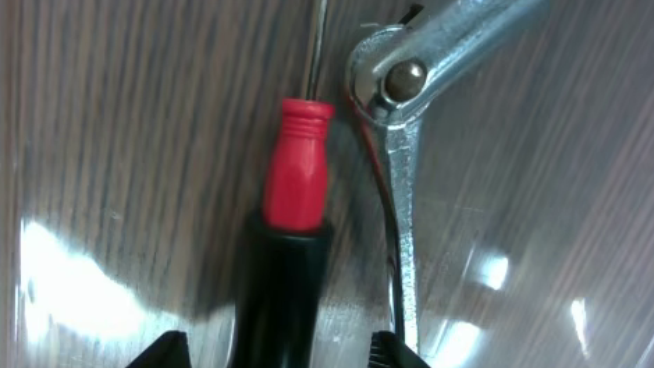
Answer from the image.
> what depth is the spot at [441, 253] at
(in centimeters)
I'd say 11.1 centimeters.
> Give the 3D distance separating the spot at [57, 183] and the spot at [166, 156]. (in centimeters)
2.5 centimeters
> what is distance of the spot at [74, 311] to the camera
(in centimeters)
I'd estimate 10.3 centimeters.
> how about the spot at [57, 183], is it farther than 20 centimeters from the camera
no
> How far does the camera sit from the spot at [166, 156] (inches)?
I'd say 3.7 inches.
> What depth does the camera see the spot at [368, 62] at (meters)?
The spot at [368, 62] sits about 0.083 meters away.
